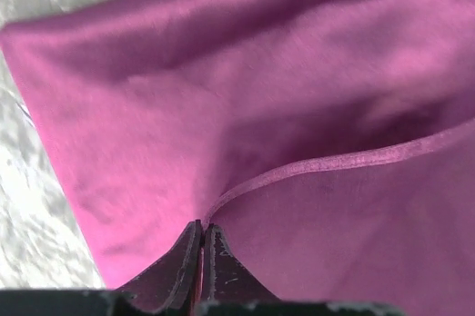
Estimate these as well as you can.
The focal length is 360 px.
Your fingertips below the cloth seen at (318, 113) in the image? Yes
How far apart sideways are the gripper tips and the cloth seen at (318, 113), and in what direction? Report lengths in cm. Right by 5.4 centimeters
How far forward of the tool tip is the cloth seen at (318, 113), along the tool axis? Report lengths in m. About 0.063 meters
